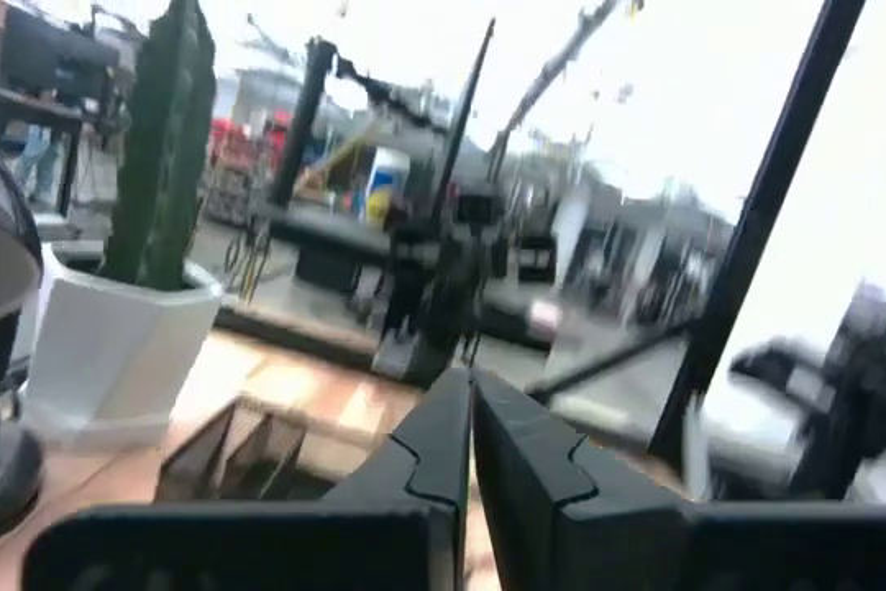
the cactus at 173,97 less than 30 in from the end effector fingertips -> yes
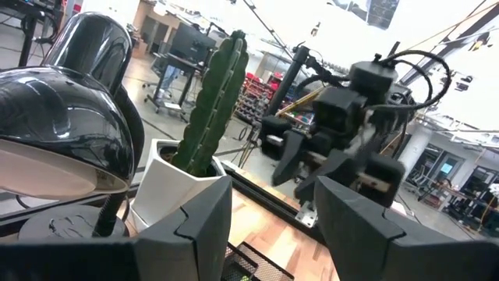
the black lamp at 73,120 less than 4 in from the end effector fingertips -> no
